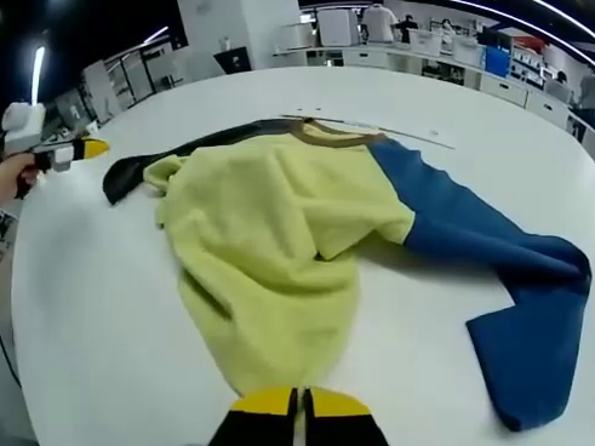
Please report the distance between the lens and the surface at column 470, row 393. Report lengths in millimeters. 97
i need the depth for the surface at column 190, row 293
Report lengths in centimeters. 17.7
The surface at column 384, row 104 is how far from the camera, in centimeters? 44.7
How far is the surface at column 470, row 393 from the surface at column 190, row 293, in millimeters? 205
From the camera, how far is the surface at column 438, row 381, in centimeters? 10.9
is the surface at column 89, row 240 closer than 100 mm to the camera No.
